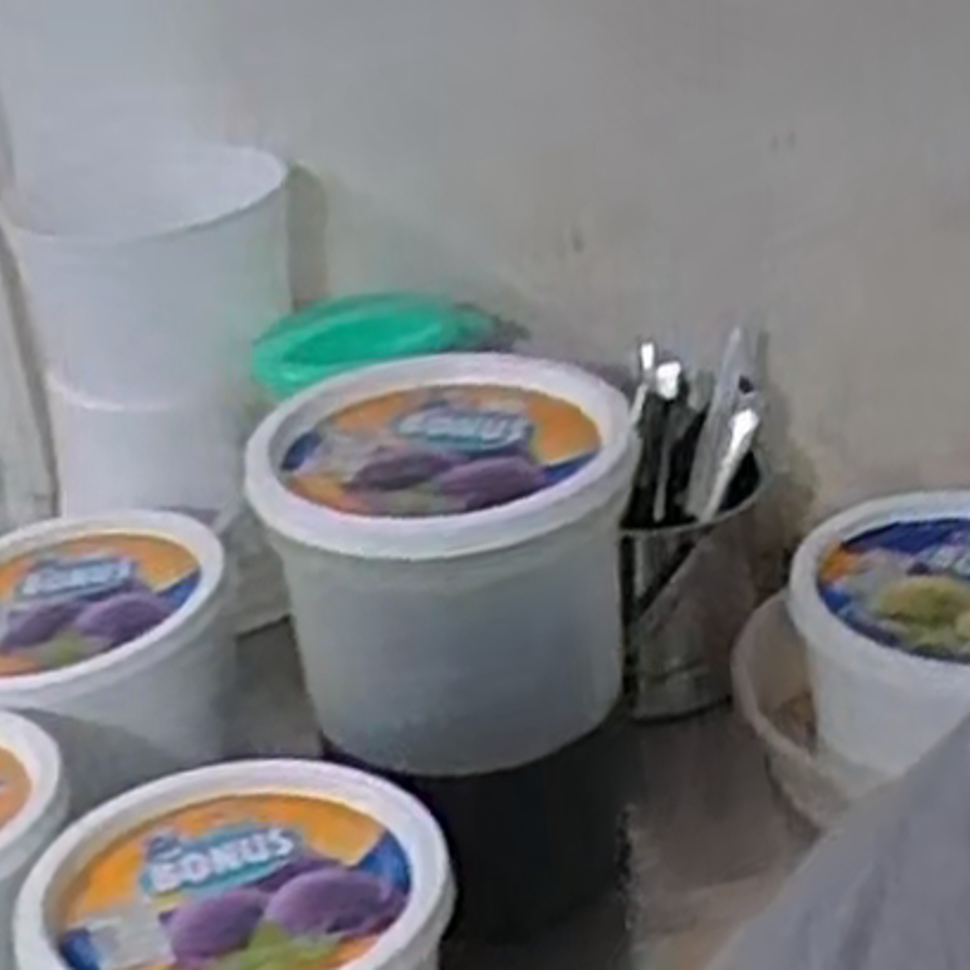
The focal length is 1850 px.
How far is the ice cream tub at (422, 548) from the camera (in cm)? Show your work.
Edge pixels: (439, 354), (439, 777)
Actual size ≈ 20.0 cm
Apparent size = 777 − 354 = 423 px
Depth = focal length × actual size ÷ apparent size = 1850 × 20.0 ÷ 423 = 87.5 cm
